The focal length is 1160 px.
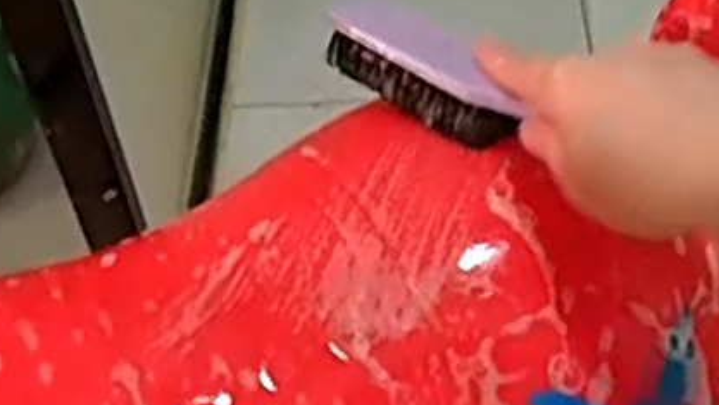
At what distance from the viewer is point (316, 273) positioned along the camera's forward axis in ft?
1.510

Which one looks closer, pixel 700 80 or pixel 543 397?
pixel 700 80

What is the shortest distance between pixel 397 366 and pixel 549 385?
0.195ft

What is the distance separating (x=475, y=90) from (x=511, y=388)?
12.1cm

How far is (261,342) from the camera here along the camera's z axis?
1.479ft

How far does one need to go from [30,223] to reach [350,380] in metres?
0.478

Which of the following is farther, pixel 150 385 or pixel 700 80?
pixel 150 385

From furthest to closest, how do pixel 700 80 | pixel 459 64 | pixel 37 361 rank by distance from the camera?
1. pixel 459 64
2. pixel 37 361
3. pixel 700 80

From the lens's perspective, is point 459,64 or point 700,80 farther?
point 459,64

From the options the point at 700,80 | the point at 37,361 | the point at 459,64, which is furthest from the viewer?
the point at 459,64

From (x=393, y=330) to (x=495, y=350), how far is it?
40 millimetres

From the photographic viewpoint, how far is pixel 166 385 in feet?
1.448

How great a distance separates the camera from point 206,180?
870mm

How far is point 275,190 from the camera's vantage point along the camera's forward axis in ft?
1.648

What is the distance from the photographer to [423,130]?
493 mm

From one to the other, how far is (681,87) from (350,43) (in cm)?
17.2

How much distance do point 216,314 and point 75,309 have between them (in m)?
0.056

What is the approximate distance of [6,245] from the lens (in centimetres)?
85.8

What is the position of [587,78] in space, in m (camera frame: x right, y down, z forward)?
(0.081, -0.044, 0.409)

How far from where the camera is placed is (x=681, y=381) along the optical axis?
0.474 metres

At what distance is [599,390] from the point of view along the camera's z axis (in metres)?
0.452

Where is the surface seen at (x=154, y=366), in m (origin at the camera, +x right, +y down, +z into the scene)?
(-0.078, 0.062, 0.446)

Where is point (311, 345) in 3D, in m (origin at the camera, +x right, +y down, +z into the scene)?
(-0.018, 0.055, 0.446)
